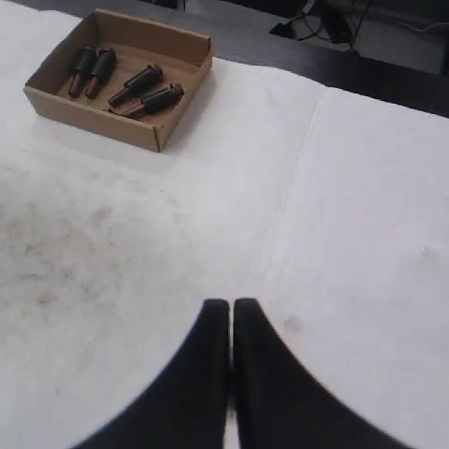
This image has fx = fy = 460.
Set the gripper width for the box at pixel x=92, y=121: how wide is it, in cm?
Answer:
About 16.8 cm, judging by the image.
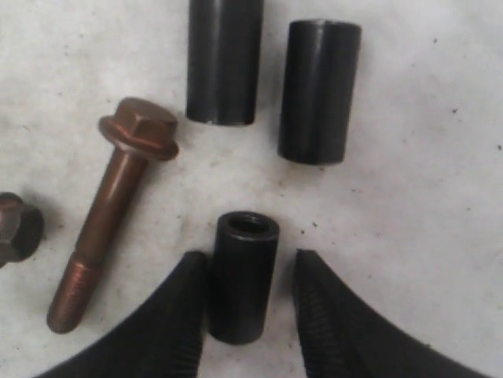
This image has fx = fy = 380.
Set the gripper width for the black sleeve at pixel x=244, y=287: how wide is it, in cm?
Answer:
About 1.7 cm, judging by the image.
